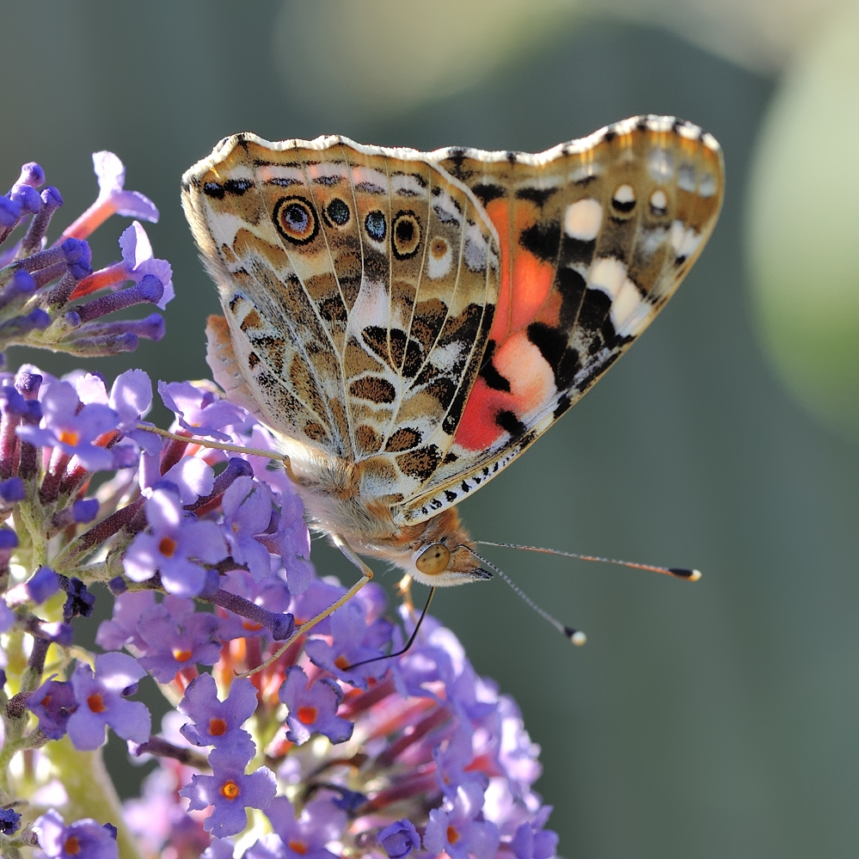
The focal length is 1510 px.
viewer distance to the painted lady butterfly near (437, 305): 0.113 m
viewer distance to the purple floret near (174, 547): 0.095 m
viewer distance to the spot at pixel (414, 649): 0.116 m
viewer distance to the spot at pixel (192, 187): 0.108 m
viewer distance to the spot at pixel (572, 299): 0.113 m
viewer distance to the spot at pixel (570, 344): 0.114 m
